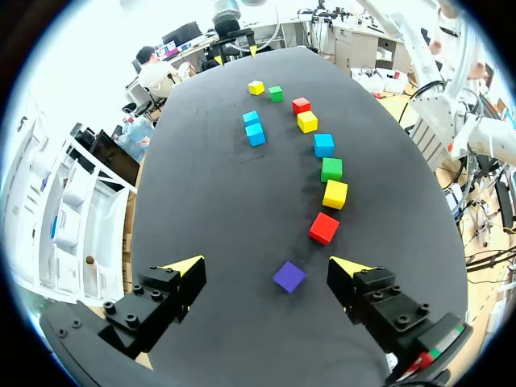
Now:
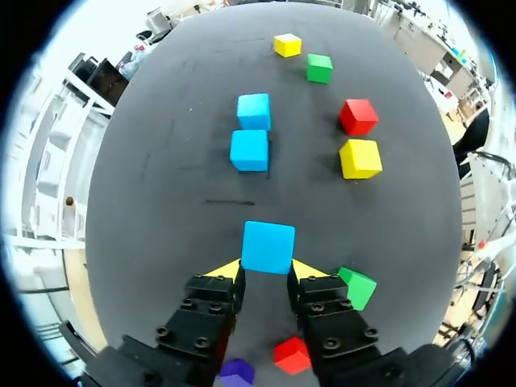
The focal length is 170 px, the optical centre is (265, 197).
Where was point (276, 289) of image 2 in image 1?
[290, 189]
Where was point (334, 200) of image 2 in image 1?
[302, 142]
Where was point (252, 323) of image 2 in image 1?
[285, 218]
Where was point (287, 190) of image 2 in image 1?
[278, 145]
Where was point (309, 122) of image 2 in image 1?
[279, 119]
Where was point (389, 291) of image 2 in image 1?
[363, 174]
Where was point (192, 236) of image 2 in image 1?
[234, 181]
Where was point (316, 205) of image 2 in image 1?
[294, 146]
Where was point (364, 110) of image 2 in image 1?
[301, 101]
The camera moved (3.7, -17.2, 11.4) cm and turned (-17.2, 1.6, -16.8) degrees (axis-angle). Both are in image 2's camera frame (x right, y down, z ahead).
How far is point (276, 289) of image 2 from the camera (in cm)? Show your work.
In image 1: (290, 189)
Lens distortion: too large to triangulate
Depth by eye ≈ 14.9 cm
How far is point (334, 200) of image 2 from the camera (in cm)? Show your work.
In image 1: (302, 142)
Lens distortion: small
Corrected for the turn = (302, 142) rotated by (17.2, -1.6, 16.8) degrees = (327, 94)
Disparity in y = 94 − 200 = -106 px
Pixels from centre = 94 − 197 = -103 px
Depth = (focal length × move down − pixels from centre × move ahead) / disparity = (170 × (-17.2) − (-103) × 11.4) / (-106) = (-2924 − (-1174.2)) / (-106) = -1749.8 / (-106) = 16.5 cm
